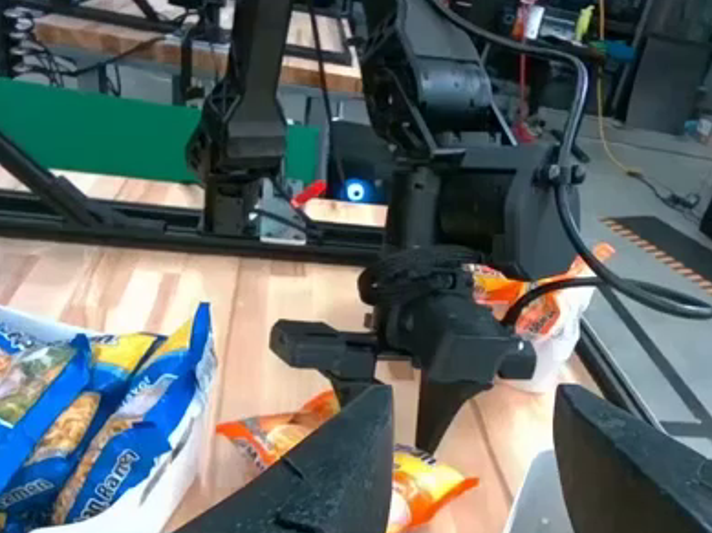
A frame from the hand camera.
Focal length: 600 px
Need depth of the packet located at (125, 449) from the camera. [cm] about 27.4 centimeters
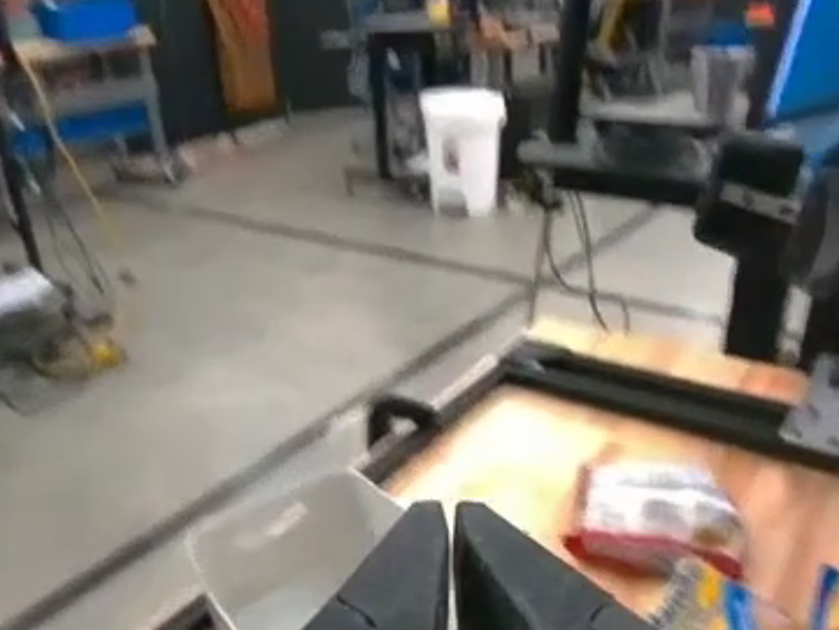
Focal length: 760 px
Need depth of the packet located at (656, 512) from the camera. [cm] about 57.0 centimeters
